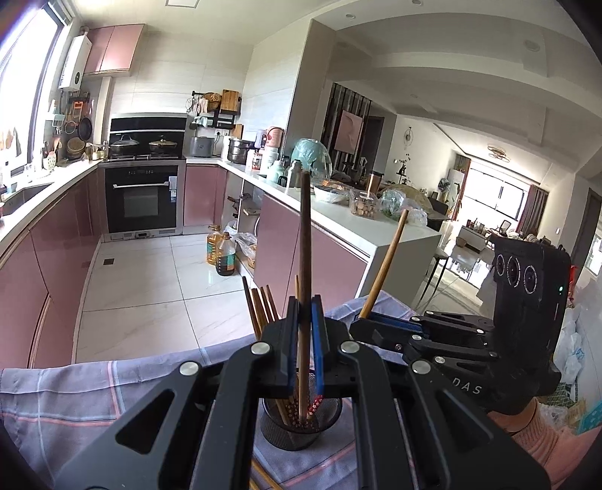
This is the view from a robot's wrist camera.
depth at the spot at <367, 104>:
3.5 meters
farther one between the spot at <247, 225> and the spot at <187, 314>:
the spot at <247, 225>
depth of the spot at <215, 235>:
1.8 meters
the spot at <138, 127> distance to camera:
1.7 meters
depth reading for the spot at <173, 138>:
2.0 meters
measured depth of the spot at <472, 207>:
5.2 meters
